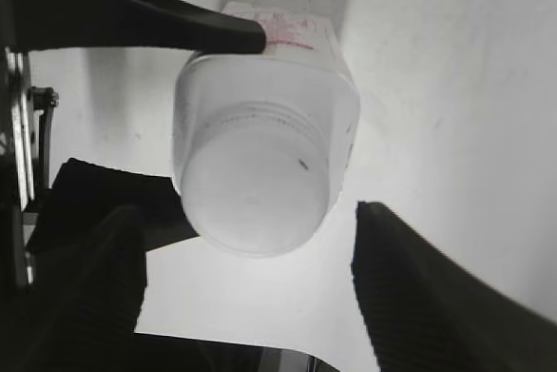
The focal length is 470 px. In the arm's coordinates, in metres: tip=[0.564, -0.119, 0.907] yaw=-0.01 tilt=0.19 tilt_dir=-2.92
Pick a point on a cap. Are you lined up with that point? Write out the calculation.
Cap: at (254, 191)
Where the gripper would land: (252, 229)
Offset right in the picture ~ 0.000 m
Offset up in the picture ~ 0.011 m
Picture right, in the arm's axes = (cos(yaw), sin(yaw)) = (cos(-0.01), sin(-0.01)) = (1.000, -0.010)
Picture up, in the arm's axes = (-sin(yaw), cos(yaw)) = (0.010, 1.000)
Move = offset right * picture right + offset up * picture up = 0.000 * (1.000, -0.010) + 0.011 * (0.010, 1.000) = (0.000, 0.011) m
Goal = tip + move = (0.564, -0.119) + (0.000, 0.011) = (0.564, -0.108) m
Distance to move = sqrt(0.000**2 + 0.011**2) = 0.011 m
Lined up (within 0.02 m)? 0.011 < 0.02, so yes
